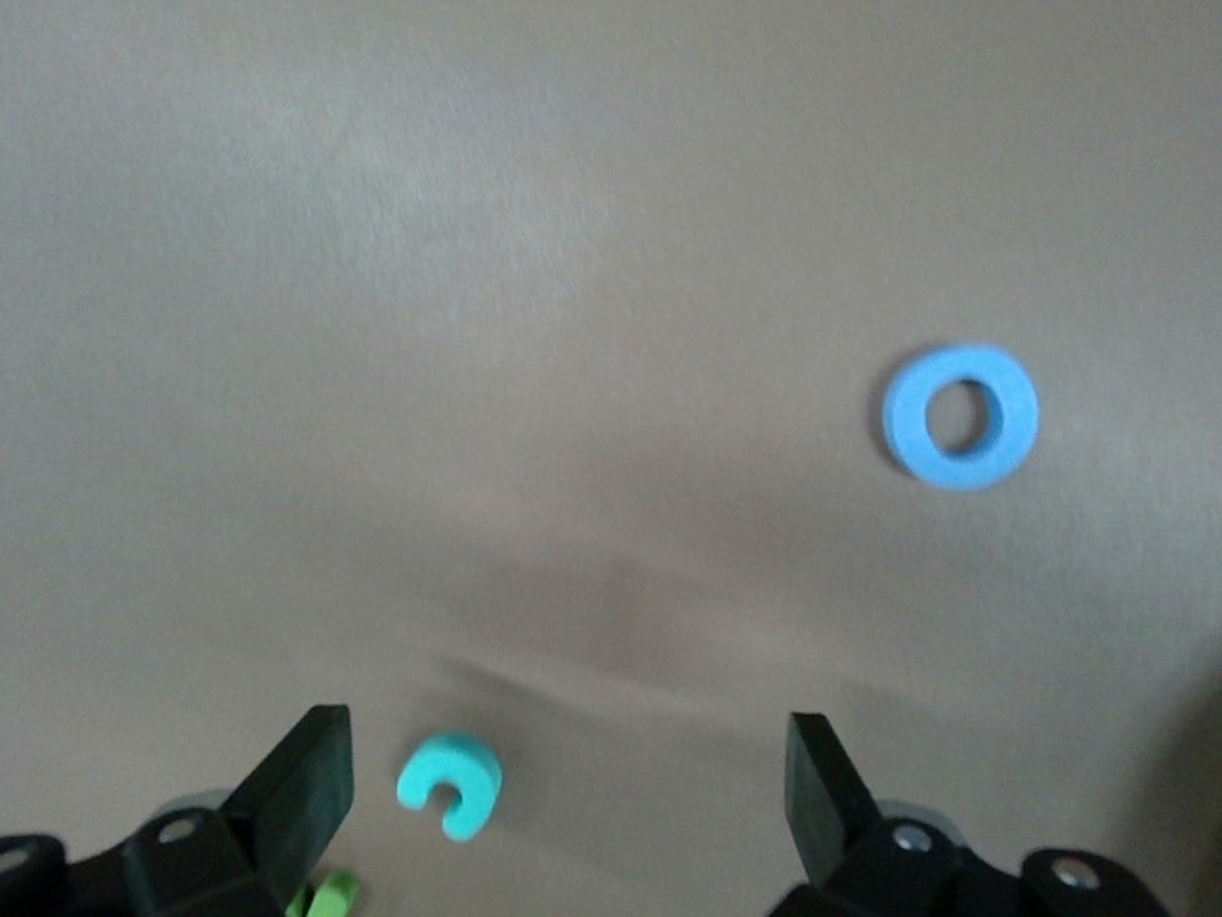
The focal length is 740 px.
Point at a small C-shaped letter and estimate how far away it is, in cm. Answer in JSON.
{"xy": [453, 780], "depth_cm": 18.5}
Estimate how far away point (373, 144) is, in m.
0.173
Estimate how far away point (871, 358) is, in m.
0.173
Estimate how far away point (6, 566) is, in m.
0.193
